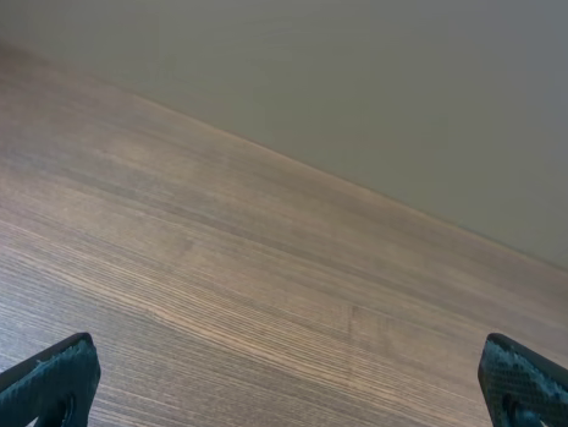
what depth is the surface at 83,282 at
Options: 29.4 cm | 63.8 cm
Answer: 29.4 cm
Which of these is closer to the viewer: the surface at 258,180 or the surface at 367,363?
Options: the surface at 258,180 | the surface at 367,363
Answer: the surface at 367,363
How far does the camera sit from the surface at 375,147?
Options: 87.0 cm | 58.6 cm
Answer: 58.6 cm
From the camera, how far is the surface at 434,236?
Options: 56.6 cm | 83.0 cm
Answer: 56.6 cm
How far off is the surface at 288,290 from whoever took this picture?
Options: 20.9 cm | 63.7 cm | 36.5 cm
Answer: 36.5 cm
